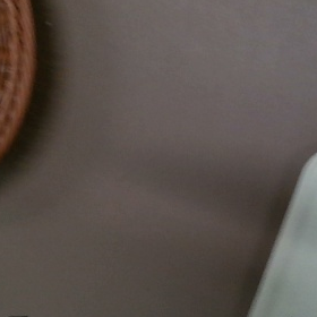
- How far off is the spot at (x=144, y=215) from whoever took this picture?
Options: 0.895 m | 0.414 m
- 0.414 m
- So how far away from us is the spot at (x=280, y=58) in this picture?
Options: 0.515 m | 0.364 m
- 0.364 m
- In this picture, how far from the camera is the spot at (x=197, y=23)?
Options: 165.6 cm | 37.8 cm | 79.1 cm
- 37.8 cm
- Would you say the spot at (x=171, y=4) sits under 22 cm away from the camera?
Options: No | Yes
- No
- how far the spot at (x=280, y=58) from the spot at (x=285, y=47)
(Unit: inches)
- 0.4 in
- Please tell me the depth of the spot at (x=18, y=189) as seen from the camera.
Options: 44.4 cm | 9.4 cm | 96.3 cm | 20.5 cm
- 44.4 cm
